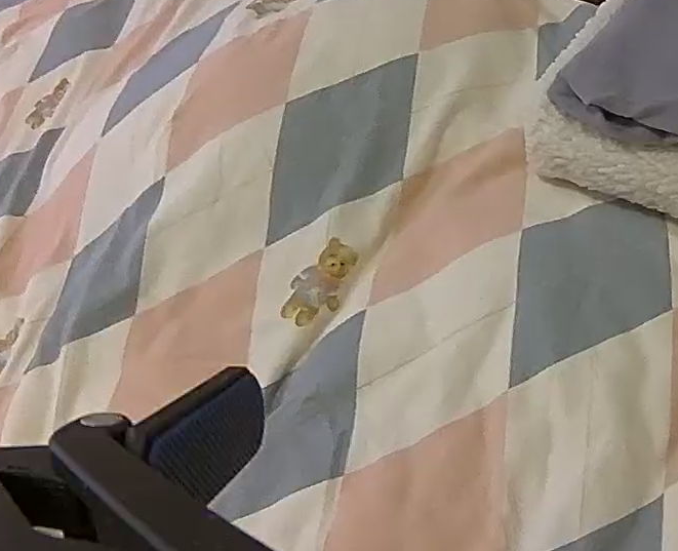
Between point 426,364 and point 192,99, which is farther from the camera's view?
point 192,99

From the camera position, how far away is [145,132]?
0.785 metres

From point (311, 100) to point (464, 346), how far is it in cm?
29.6

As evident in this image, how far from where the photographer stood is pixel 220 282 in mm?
691

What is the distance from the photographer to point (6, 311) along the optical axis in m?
0.766

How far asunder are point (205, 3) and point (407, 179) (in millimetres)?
420

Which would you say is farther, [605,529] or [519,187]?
[519,187]

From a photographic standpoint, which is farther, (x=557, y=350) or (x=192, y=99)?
(x=192, y=99)

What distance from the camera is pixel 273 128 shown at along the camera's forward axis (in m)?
0.723

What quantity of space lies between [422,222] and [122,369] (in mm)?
302

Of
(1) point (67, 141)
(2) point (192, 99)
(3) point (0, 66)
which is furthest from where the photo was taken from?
(3) point (0, 66)

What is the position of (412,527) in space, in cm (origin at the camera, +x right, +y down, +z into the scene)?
(4.5, 17.4, 50.8)

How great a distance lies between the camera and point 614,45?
0.560m

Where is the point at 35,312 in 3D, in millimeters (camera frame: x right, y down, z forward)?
(-314, 43, 745)

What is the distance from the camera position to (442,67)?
0.730 m

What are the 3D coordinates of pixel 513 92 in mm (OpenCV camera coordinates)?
(168, -178, 720)

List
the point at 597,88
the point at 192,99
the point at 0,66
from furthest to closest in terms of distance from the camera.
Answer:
the point at 0,66, the point at 192,99, the point at 597,88

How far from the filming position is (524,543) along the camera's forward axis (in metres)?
0.478

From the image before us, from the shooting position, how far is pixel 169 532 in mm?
78

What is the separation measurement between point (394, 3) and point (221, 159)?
0.827ft

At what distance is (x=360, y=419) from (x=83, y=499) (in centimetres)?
48.7

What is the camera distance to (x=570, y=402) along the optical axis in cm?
52.5

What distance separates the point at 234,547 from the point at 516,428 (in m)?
0.478
